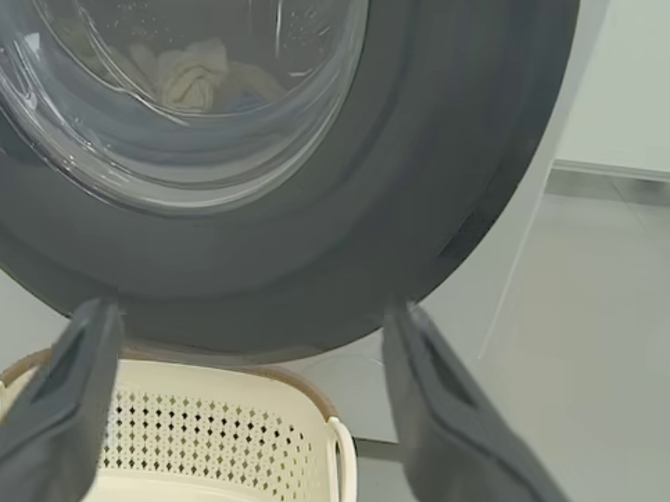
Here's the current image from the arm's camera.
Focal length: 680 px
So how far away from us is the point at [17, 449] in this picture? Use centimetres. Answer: 7.8
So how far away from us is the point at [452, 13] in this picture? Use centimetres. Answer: 29.5
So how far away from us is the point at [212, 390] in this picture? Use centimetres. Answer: 60.4
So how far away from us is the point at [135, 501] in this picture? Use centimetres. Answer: 61.5
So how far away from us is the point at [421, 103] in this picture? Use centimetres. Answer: 31.9
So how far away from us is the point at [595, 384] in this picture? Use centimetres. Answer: 86.9
